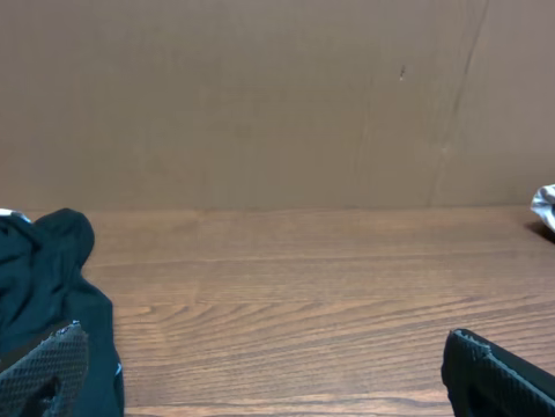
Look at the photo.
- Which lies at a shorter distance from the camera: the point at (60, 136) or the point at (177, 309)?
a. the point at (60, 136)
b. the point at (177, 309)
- b. the point at (177, 309)
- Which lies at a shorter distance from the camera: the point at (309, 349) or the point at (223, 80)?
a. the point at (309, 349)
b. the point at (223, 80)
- a. the point at (309, 349)
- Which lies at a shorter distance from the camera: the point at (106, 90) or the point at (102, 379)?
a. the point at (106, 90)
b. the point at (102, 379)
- b. the point at (102, 379)
